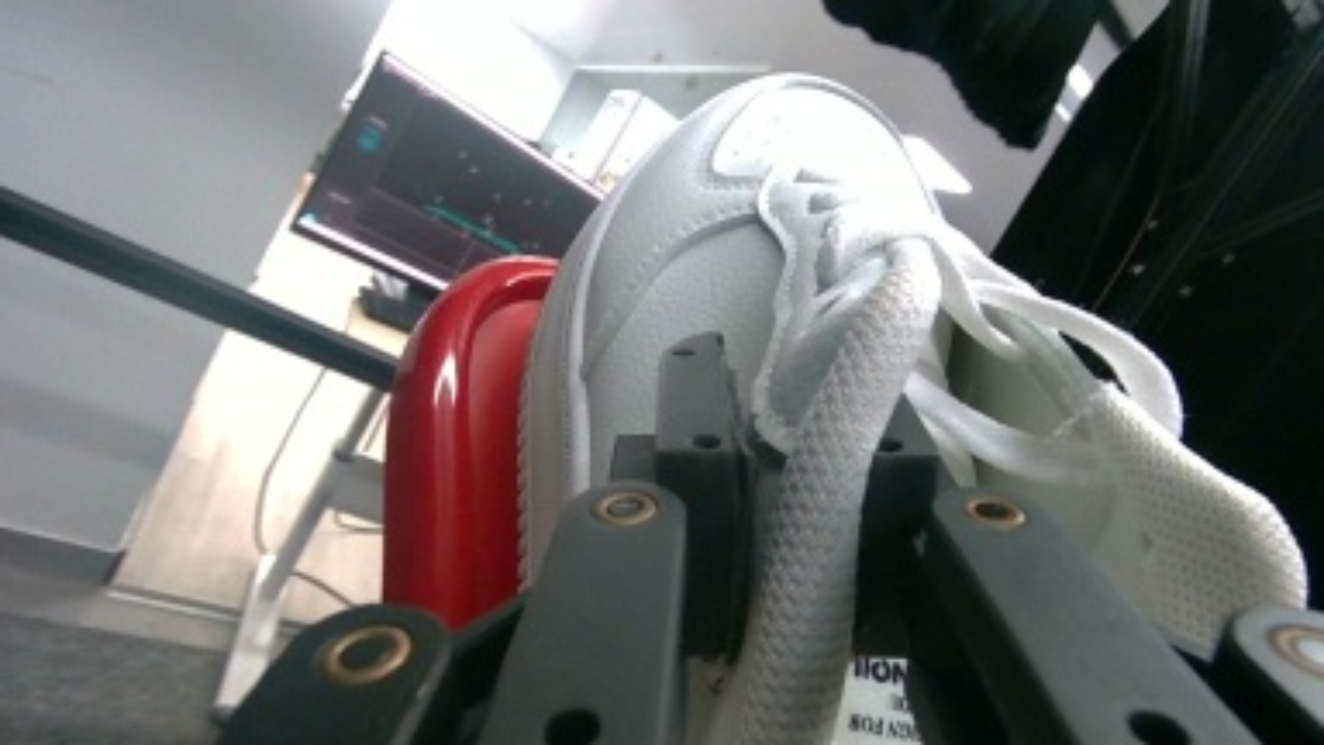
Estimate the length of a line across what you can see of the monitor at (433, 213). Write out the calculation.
True span ≈ 34.9 cm
Edge pixels: (395, 274), (492, 123)
Span in pixels = √((492 - 395)² + (274 - 123)²) = 179 px
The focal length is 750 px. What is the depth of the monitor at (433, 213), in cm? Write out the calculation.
Distance = focal length × true span / span in pixels = 750 × 34.9 / 179 = 146.2 cm
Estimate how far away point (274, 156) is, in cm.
128.4
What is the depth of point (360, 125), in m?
1.315
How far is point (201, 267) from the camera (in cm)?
129.7
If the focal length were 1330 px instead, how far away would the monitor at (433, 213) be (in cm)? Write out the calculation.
Distance = focal length × true span / span in pixels = 1330 × 34.9 / 179 = 259.3 cm
